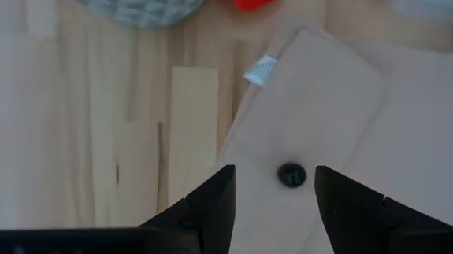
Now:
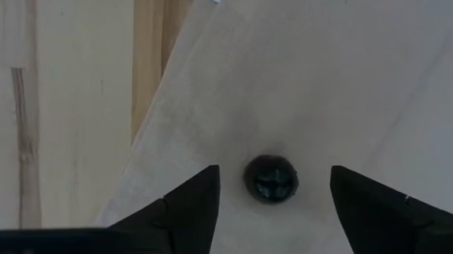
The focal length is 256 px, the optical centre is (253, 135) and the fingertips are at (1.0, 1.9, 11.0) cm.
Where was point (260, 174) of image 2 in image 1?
[286, 172]
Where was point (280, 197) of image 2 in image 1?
[297, 184]
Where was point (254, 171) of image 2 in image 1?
[282, 171]
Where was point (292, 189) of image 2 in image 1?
[305, 180]
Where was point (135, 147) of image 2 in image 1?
[219, 160]
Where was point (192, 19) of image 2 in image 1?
[248, 96]
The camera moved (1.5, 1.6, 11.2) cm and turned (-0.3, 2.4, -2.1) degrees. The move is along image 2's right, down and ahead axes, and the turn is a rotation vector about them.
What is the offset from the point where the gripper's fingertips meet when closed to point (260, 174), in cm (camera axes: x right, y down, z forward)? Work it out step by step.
Match in image 1: (286, 172)
Lens distortion: small, but the shift is too small to rely on once the turn is undone
Estimated depth ≈ 12.3 cm
Right of the camera = (x − centre x) × depth ÷ focal length = (260 − 253) × 12.3 ÷ 256 = 0.3 cm
Down from the camera = (y − centre y) × depth ÷ focal length = (174 − 135) × 12.3 ÷ 256 = 1.9 cm
From the fingertips = (right, down, depth) − fingertips = (0.3, 1.9, 12.3) − (1.0, 1.9, 11.0) = (-0.7, 0.0, 1.3) cm
Is that point where the fingertips would close? maybe
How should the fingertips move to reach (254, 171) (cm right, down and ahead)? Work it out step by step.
Match in image 1: (282, 171)
Lens distortion: small
Without the rotation = (282, 171) rotated by (0.3, -2.4, 2.1) degrees = (270, 170)
Parallax in x = 270 − 254 = 16 px
Pixels from centre = 270 − 253 = 17 px
Depth = (focal length × move right − pixels from centre × move ahead) ÷ parallax = (256 × 1.5 − 17 × 11.2) ÷ 16 = (384 − 190.4) ÷ 16 = 193.6 ÷ 16 = 12.1 cm
Right of the camera = (x − centre x) × depth ÷ focal length = (254 − 253) × 12.1 ÷ 256 = 0.0 cm
Down from the camera = (y − centre y) × depth ÷ focal length = (171 − 135) × 12.1 ÷ 256 = 1.7 cm
From the fingertips = (right, down, depth) − fingertips = (0.0, 1.7, 12.1) − (1.0, 1.9, 11.0) = (-1.0, -0.2, 1.1) cm
Is that point where the fingertips would close? maybe
